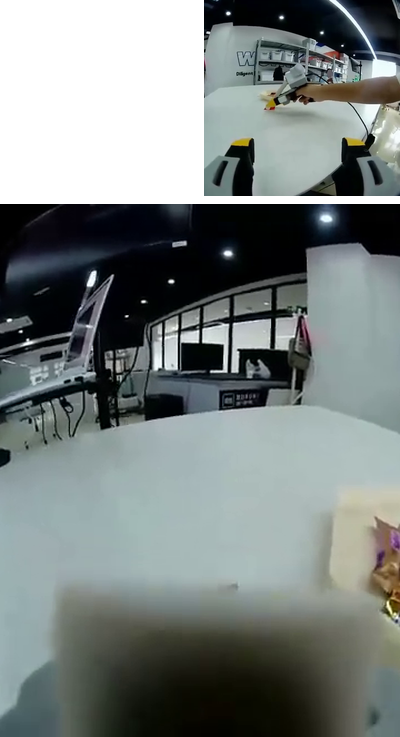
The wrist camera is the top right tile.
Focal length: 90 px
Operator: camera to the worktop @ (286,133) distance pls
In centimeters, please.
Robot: 22.5 centimeters
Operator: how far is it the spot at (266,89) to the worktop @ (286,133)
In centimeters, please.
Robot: 72.0 centimeters
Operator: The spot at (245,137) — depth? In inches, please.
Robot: 7.0 inches
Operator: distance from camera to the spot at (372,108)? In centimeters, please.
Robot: 49.9 centimeters
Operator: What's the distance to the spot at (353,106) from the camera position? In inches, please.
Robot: 20.8 inches
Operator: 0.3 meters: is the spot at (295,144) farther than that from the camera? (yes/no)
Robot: no
